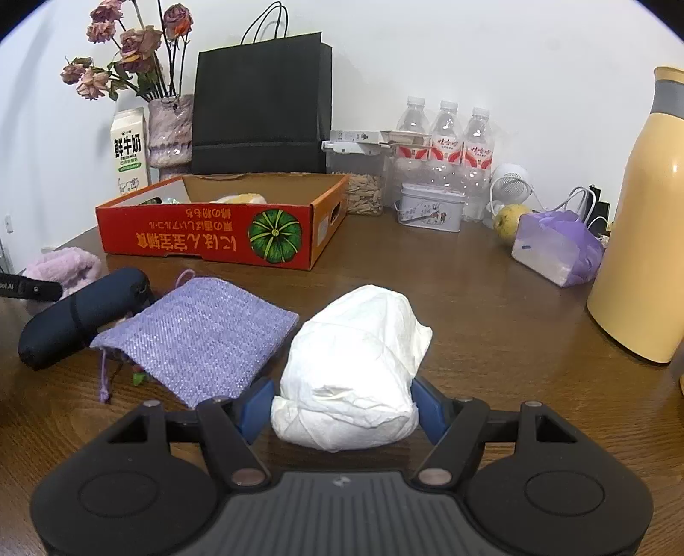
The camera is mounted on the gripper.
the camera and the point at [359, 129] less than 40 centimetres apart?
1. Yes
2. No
2
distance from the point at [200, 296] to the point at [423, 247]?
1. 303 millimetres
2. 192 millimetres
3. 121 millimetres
1
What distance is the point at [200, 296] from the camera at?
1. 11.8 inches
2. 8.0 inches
2
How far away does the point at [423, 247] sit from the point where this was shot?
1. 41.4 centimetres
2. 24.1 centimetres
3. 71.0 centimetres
1
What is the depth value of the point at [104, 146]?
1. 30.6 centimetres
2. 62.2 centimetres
2
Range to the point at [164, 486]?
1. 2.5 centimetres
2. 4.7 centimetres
2
